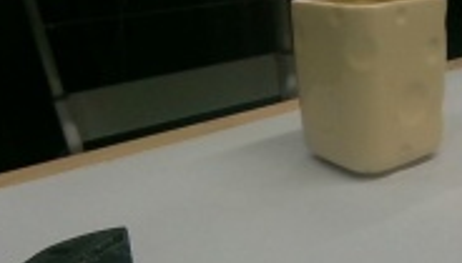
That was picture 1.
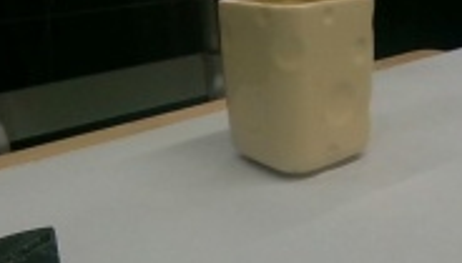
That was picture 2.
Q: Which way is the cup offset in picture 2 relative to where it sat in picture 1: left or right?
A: left
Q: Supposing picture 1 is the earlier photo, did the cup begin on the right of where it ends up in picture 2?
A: yes
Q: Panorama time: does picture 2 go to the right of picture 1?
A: yes
